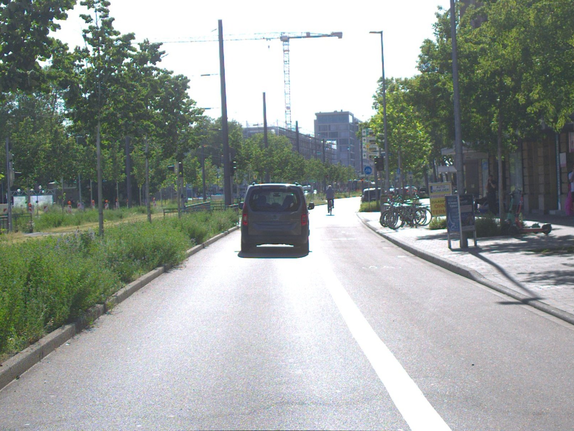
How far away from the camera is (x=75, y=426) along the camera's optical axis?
825 centimetres

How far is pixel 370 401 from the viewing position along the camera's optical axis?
9.13m

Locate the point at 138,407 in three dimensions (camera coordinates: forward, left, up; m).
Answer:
(8.93, 1.08, -1.39)

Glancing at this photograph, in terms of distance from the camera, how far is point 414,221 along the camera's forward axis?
4645 cm

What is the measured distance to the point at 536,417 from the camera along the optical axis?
27.6 feet

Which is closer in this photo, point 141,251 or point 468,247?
point 141,251

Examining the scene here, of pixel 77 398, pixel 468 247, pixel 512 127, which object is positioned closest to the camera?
pixel 77 398

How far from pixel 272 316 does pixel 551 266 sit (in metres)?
7.62

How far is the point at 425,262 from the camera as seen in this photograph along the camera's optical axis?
26.9 m

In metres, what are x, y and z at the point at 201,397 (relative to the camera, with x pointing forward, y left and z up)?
(9.25, 0.65, -1.36)

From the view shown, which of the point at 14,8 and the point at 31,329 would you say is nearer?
the point at 31,329

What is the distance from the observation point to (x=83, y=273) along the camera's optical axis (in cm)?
1432

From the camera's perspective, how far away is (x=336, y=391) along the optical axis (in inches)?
376

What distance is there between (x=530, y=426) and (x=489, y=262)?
1555 cm

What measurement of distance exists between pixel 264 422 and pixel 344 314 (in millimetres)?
7299

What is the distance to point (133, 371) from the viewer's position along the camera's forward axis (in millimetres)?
10741

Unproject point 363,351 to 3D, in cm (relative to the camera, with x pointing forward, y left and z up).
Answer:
(1193, -74, -130)

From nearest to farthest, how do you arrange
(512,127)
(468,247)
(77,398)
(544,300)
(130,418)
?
(130,418)
(77,398)
(544,300)
(468,247)
(512,127)

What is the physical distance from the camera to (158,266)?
76.2 feet

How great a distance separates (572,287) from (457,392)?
29.2 ft

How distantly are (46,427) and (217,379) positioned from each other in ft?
7.40

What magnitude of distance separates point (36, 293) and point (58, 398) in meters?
2.76
